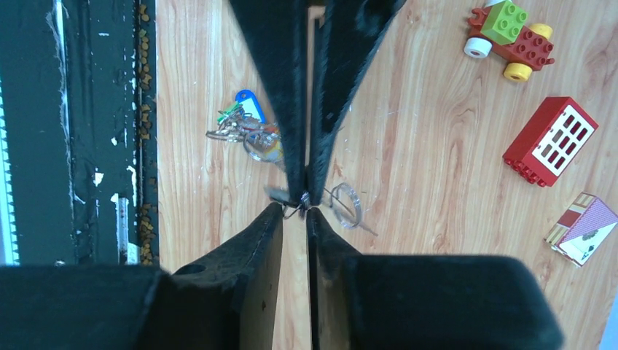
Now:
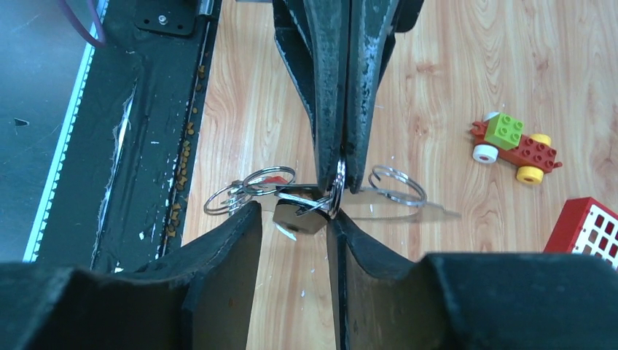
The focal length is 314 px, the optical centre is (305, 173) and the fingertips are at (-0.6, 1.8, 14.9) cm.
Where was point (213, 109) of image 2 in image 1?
out of view
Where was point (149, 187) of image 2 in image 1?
[110, 89]
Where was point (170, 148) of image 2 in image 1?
[123, 43]
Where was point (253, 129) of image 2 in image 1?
[220, 17]
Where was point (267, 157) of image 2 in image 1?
[238, 51]
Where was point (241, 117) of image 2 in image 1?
[203, 1]
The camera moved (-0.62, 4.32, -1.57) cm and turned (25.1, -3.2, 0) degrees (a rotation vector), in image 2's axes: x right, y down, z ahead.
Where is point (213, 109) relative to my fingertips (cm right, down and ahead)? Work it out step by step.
In image 1: out of view, so can't triangulate
Estimated depth ≈ 37.6 cm
Right of the camera ≈ -11.2 cm
Down from the camera ≈ -7.6 cm
Offset = (right, down, depth) - fingertips = (-11.2, -7.6, 37.6) - (-0.6, 1.8, 14.9) = (-10.6, -9.4, 22.7) cm
Would closing now pinch that exact spot? no
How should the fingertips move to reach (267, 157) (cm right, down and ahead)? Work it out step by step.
In image 1: (238, 51)
Lens distortion: small
Corrected for the turn = (238, 51) rotated by (-25.1, 3.2, 0) degrees = (260, 195)
Shift in y = 195 - 157 = 38 px
Pixels from centre = 195 - 173 = 22 px
Depth = (focal length · move down - pixels from centre · move ahead) / shift = (314 · 4.32 - 22 · (-1.57)) / 38 = (1356.48 - (-34.54)) / 38 = 1391.02 / 38 = 36.6 cm
Right of the camera = (x - centre x) · depth / focal length = (267 - 305) · 36.6 / 314 = -4.4 cm
Down from the camera = (y - centre y) · depth / focal length = (157 - 173) · 36.6 / 314 = -1.9 cm
Offset = (right, down, depth) - fingertips = (-4.4, -1.9, 36.6) - (-0.6, 1.8, 14.9) = (-3.8, -3.7, 21.7) cm
Would closing now pinch that exact spot? no
